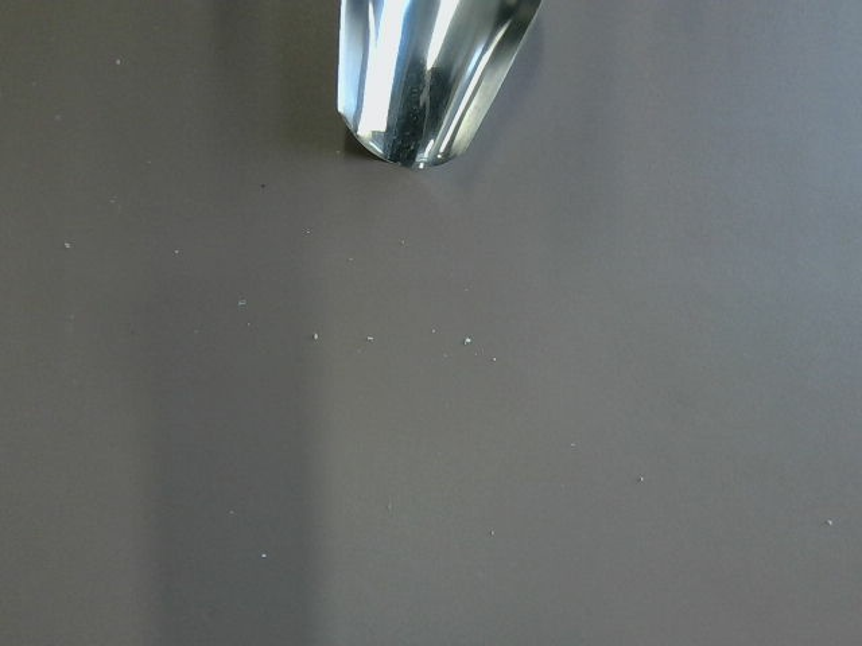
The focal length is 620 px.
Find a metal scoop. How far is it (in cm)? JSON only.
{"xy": [423, 63], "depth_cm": 30.1}
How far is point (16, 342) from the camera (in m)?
0.327
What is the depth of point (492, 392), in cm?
33.3
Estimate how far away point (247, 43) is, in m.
0.322
